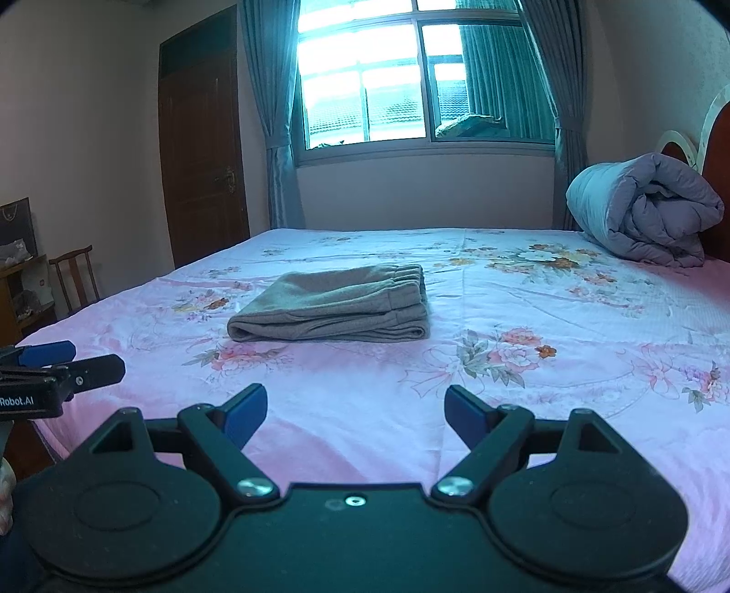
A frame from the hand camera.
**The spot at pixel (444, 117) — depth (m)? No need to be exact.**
It's about 1.9 meters away.

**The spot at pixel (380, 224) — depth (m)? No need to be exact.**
It's about 1.9 meters away.

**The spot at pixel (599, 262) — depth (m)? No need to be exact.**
It's about 0.8 meters away.

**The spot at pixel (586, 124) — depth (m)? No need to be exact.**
It's about 1.4 meters away.

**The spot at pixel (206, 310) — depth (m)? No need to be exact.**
It's about 0.7 meters away.

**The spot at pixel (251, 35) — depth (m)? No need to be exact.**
It's about 1.6 meters away.

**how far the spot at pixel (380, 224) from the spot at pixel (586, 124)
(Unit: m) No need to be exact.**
Roughly 1.4 meters.

